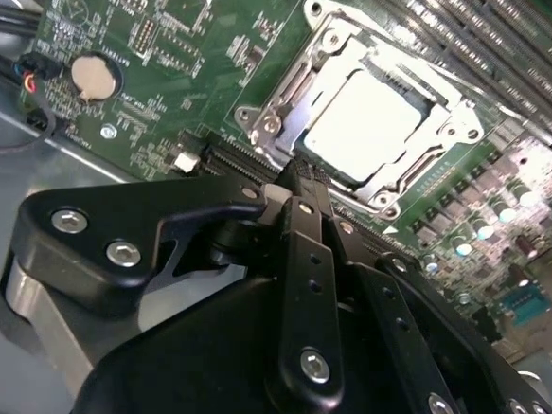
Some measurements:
| front-most of pixel (232, 200), pixel (182, 8) | pixel (232, 200) |
| measured depth of the cpu cover at (293, 90) (cm) | 16.5 |
| the coin battery at (94, 77) distance from lens (cm) | 16.7 |
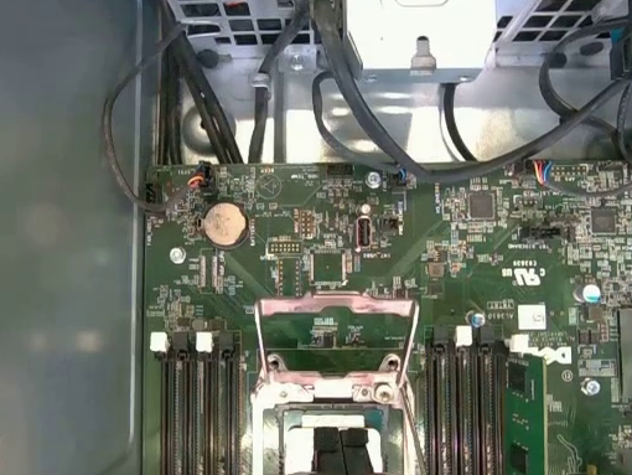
| front-most of the cover at (338, 323), pixel (431, 41) | pixel (431, 41) |
| measured depth of pixel (102, 298) (cm) | 19.6 |
| pixel (376, 97) distance from lens (cm) | 25.7 |
